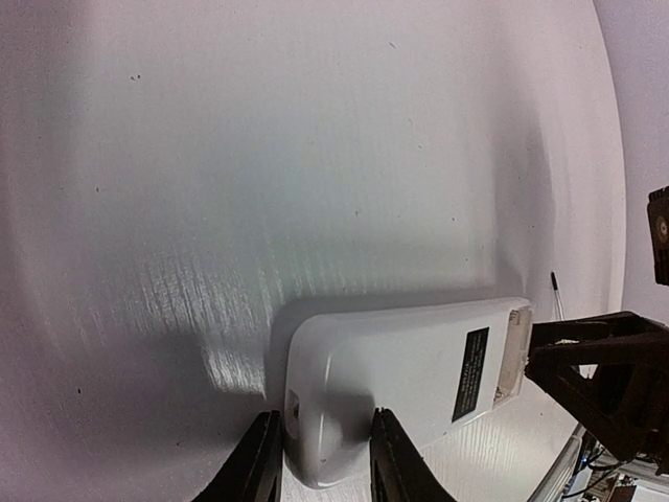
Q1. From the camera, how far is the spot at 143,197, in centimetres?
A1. About 7 centimetres.

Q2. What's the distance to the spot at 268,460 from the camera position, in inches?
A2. 3 inches or so.

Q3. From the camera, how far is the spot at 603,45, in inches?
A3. Estimated at 16 inches.

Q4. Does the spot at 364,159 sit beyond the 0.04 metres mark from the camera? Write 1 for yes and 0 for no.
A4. 1

